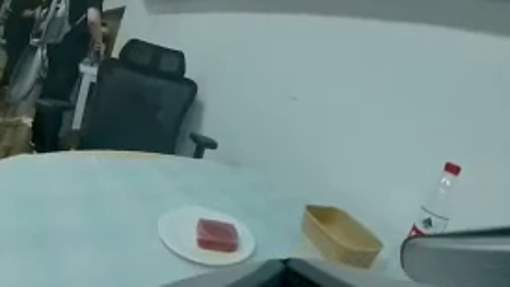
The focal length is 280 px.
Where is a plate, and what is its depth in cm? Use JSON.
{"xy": [177, 228], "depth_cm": 41.5}
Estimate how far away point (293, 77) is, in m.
1.109
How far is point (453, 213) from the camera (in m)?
0.637
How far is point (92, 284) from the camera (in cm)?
25.6
